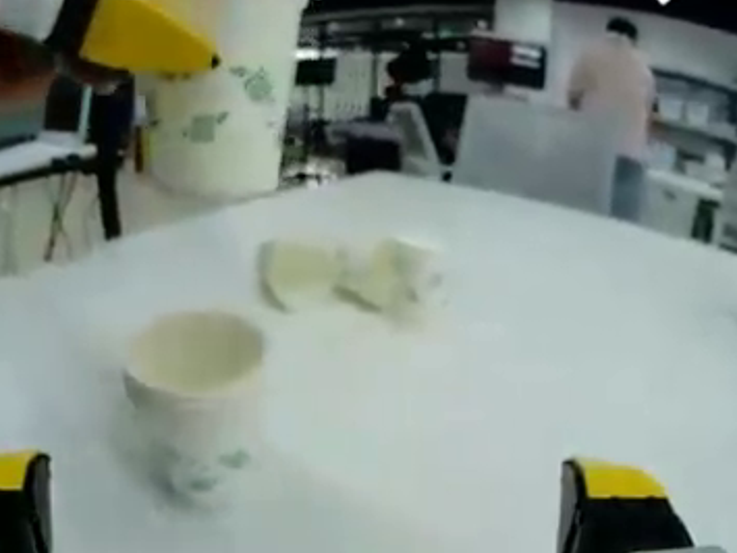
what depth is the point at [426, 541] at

~0.207 meters.

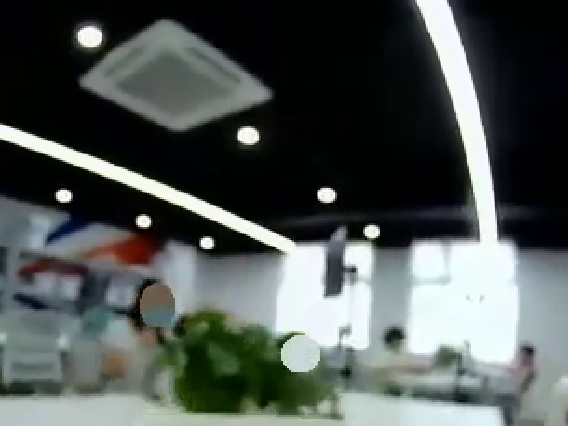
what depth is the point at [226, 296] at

~6.281 meters.

